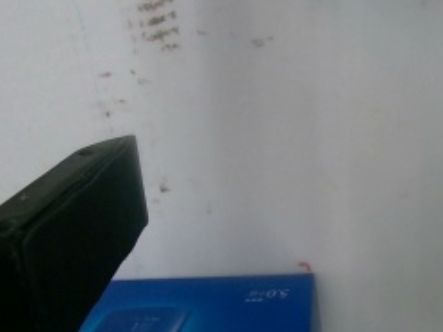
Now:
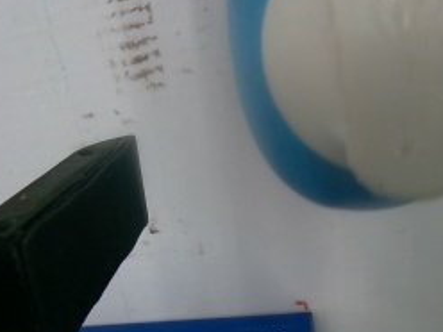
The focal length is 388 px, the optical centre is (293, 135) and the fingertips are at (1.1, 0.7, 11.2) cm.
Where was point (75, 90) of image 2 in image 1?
[94, 49]
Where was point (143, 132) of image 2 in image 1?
[157, 93]
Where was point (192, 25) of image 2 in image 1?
out of view
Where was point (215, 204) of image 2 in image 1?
[223, 165]
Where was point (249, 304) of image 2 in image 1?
[252, 262]
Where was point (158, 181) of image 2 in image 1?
[169, 140]
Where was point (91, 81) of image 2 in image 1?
[110, 41]
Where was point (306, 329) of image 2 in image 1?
[308, 290]
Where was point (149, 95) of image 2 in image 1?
[164, 56]
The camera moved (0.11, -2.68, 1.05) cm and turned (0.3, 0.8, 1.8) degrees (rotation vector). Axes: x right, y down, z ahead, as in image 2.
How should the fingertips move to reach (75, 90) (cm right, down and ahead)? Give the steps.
In image 1: (94, 49)
Lens distortion: small
Without the rotation = (94, 49) rotated by (-0.3, -0.8, -1.8) degrees = (85, 57)
Shift in y = 57 - 90 = -33 px
Pixels from centre = 57 - 135 = -78 px
Depth = (focal length · move down - pixels from centre · move ahead) / shift = (388 · (-2.68) - (-78) · 1.05) / (-33) = (-1039.84 - (-81.9)) / (-33) = -957.94 / (-33) = 29.0 cm
Right of the camera = (x - centre x) · depth / focal length = (75 - 293) · 29.0 / 388 = -16.3 cm
Down from the camera = (y - centre y) · depth / focal length = (90 - 135) · 29.0 / 388 = -3.4 cm
Offset = (right, down, depth) - fingertips = (-16.3, -3.4, 29.0) - (1.1, 0.7, 11.2) = (-17.4, -4.1, 17.8) cm
Between the fingers? no
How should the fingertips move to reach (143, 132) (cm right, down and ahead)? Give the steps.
In image 1: (157, 93)
Lens distortion: small
Without the rotation = (157, 93) rotated by (-0.3, -0.8, -1.8) degrees = (150, 99)
Shift in y = 99 - 132 = -33 px
Pixels from centre = 99 - 135 = -36 px
Depth = (focal length · move down - pixels from centre · move ahead) / shift = (388 · (-2.68) - (-36) · 1.05) / (-33) = (-1039.84 - (-37.8)) / (-33) = -1002.04 / (-33) = 30.4 cm
Right of the camera = (x - centre x) · depth / focal length = (143 - 293) · 30.4 / 388 = -11.8 cm
Down from the camera = (y - centre y) · depth / focal length = (132 - 135) · 30.4 / 388 = -0.2 cm
Offset = (right, down, depth) - fingertips = (-11.8, -0.2, 30.4) - (1.1, 0.7, 11.2) = (-12.9, -0.9, 19.2) cm
Between the fingers? no
